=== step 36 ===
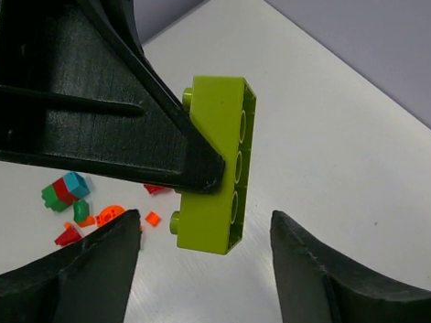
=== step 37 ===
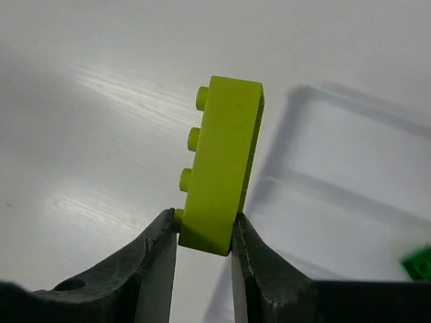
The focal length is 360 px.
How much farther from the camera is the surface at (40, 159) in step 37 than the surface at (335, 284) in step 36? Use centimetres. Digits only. 35.8
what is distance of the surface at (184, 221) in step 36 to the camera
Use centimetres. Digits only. 13.1
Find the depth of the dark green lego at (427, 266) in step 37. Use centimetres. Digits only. 32.9
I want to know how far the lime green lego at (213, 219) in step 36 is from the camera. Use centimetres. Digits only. 12.9
